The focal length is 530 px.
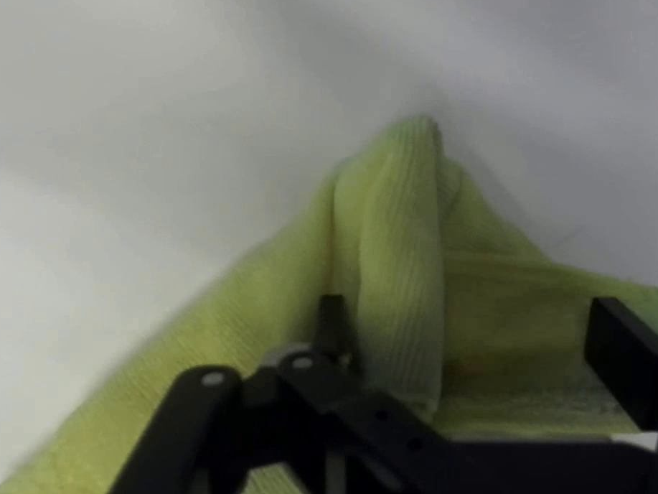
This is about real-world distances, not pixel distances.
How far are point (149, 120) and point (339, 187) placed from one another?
0.223ft

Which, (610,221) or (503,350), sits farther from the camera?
(610,221)

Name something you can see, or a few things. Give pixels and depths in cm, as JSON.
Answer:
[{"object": "crumpled yellow-green cloth", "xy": [400, 258], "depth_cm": 14.4}]

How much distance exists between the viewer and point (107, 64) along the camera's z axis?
177mm

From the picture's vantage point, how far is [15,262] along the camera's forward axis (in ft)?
0.608

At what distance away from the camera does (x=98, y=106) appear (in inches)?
7.05

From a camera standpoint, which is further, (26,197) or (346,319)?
(26,197)

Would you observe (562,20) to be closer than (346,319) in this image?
No

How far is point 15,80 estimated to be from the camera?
17.6 centimetres

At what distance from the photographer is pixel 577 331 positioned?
16.3 centimetres

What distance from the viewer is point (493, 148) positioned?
19.0 cm

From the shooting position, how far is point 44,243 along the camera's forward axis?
0.185 meters

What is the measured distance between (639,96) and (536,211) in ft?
0.190

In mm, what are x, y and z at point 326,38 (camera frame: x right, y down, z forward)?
(-1, -71, 180)

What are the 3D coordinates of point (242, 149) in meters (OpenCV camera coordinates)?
(-0.029, -0.034, 0.185)

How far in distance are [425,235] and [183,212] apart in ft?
0.285

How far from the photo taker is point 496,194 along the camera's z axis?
19.3 cm

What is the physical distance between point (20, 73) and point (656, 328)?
0.688 ft
